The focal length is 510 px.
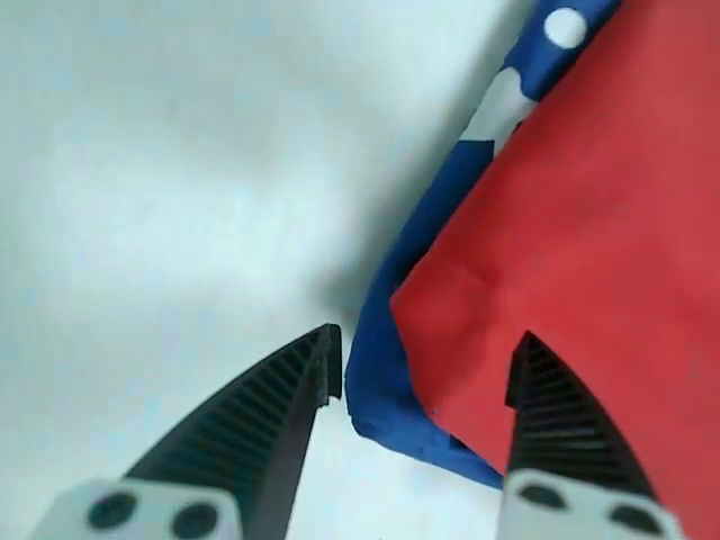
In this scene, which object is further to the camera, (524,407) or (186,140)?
(186,140)

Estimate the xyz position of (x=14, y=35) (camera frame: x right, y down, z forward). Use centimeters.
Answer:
(-10.4, -6.8, 14.6)

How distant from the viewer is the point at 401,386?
151mm

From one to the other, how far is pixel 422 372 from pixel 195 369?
86mm

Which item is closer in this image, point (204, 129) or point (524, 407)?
point (524, 407)

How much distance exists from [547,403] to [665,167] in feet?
0.287

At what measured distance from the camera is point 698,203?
15.1 cm

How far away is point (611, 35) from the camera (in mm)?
136

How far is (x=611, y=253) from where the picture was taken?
0.497 feet

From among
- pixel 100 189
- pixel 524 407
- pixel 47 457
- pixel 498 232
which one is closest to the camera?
pixel 524 407

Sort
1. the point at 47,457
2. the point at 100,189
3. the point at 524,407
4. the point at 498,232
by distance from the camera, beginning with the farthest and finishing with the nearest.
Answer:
the point at 47,457 > the point at 100,189 > the point at 498,232 > the point at 524,407

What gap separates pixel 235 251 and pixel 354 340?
50mm

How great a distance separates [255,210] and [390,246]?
4.6cm

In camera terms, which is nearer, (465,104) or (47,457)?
(465,104)

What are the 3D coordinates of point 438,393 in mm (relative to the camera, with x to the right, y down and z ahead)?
(19, 35, 145)

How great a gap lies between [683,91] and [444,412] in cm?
11.1

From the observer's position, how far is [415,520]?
207 millimetres

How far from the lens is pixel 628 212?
148mm

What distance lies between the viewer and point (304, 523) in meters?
0.205

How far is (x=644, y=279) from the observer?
15.7 cm

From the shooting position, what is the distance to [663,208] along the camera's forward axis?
150mm

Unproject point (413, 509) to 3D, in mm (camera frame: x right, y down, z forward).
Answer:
(17, 96, 205)
